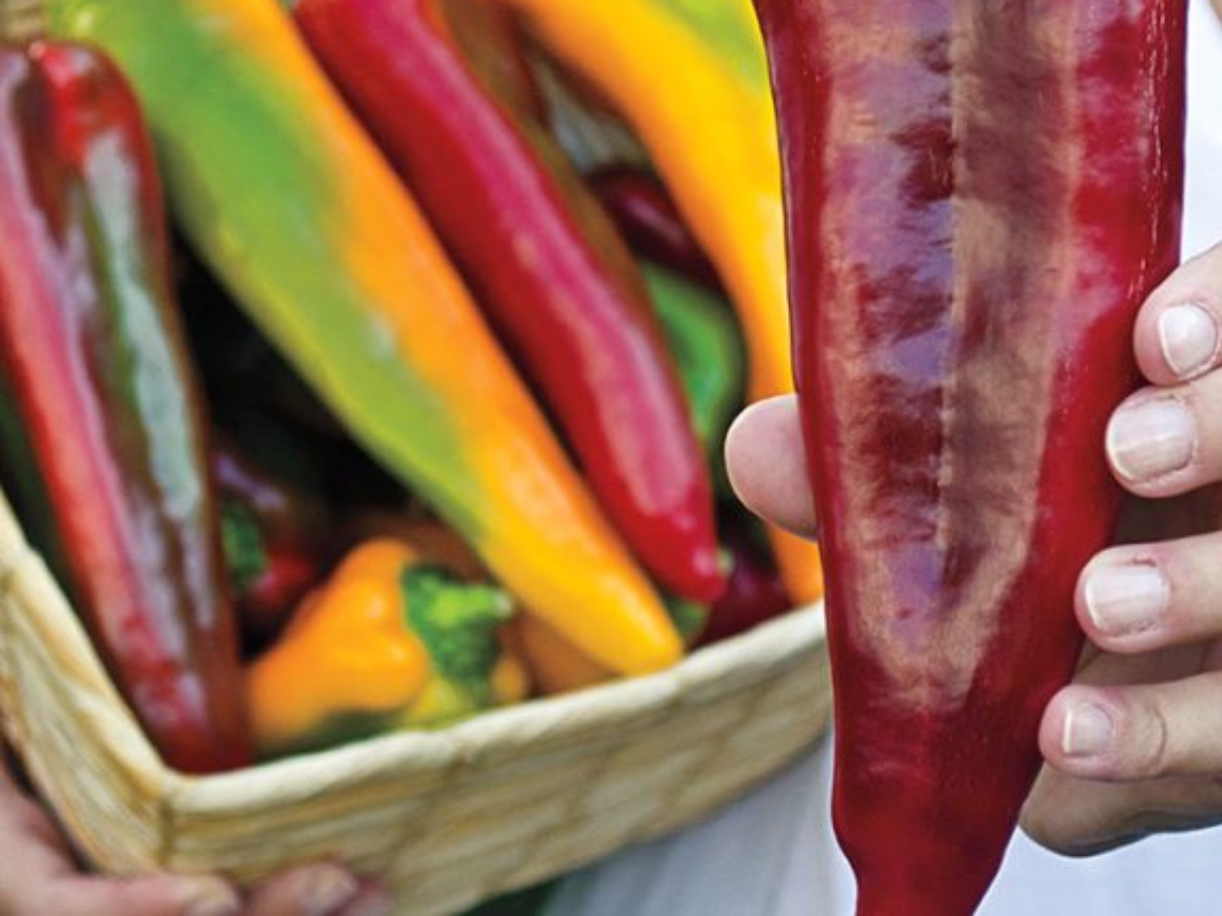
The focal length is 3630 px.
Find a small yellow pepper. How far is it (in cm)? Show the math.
Position in the image: (383, 653)
Opposite edges: (249, 700), (511, 608)
Apparent size = sqrt((511 - 249)**2 + (700 - 608)**2) = 278 px
Physical size ~ 4.8 cm
Distance from the camera = focal length * physical size / apparent size = 3630 * 4.8 / 278 = 62.7 cm
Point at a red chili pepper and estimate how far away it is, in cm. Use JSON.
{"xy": [519, 234], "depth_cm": 66.3}
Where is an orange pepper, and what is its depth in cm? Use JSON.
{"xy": [345, 266], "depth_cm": 65.4}
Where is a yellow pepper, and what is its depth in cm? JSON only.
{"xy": [662, 77], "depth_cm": 68.9}
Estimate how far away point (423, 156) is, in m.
0.674
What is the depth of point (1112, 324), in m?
0.457
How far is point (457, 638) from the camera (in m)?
0.631
